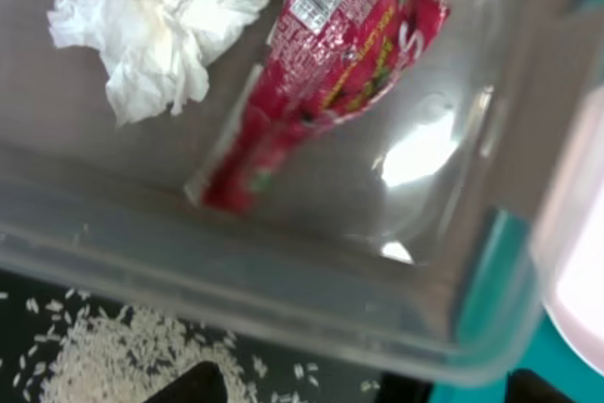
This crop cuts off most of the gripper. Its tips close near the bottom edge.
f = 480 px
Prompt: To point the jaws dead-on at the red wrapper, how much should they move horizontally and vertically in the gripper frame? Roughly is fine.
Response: 0 cm left and 6 cm up, roughly.

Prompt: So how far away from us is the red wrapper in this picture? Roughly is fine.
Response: Estimated at 20 cm.

